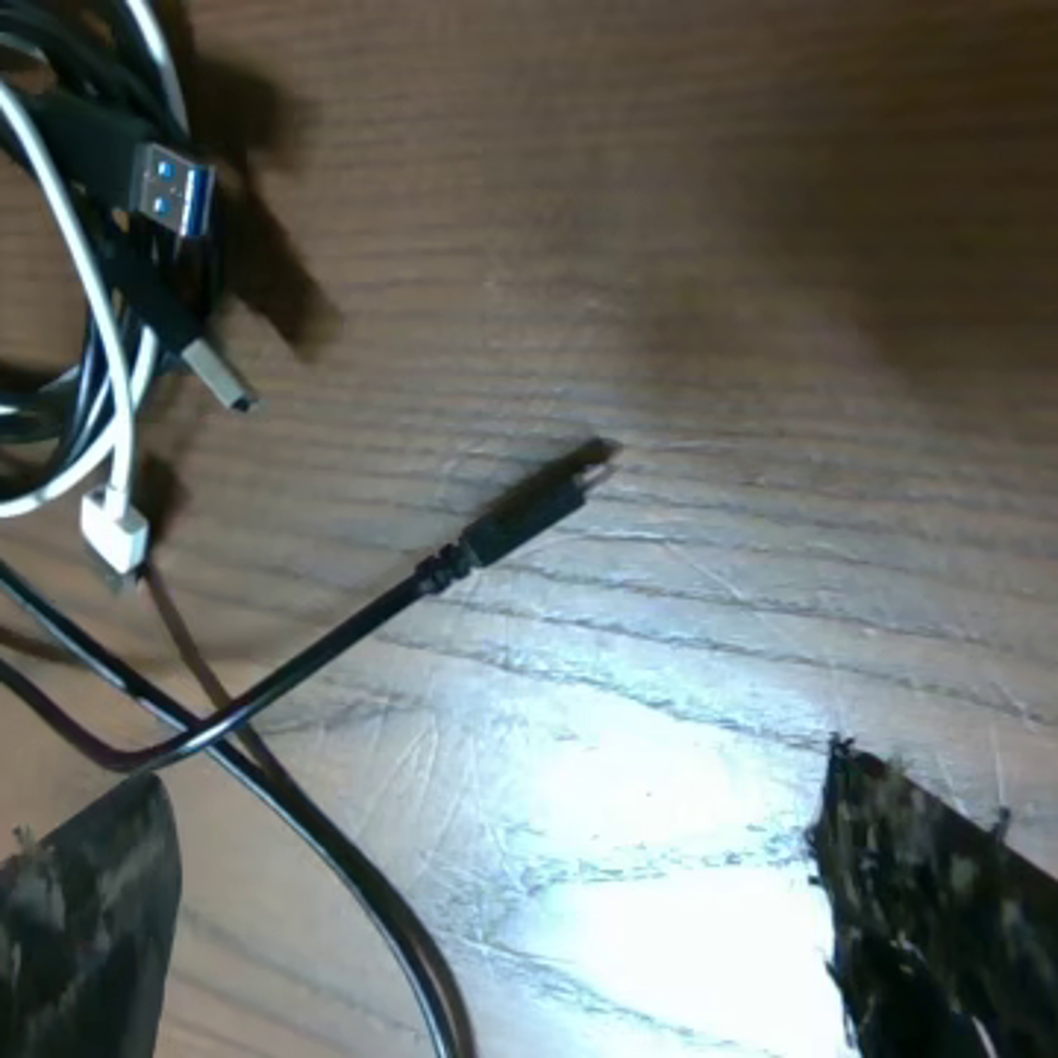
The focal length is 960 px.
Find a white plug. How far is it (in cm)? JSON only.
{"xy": [113, 527], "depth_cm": 19.4}
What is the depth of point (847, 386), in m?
0.15
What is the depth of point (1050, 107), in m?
0.13
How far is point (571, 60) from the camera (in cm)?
15.4
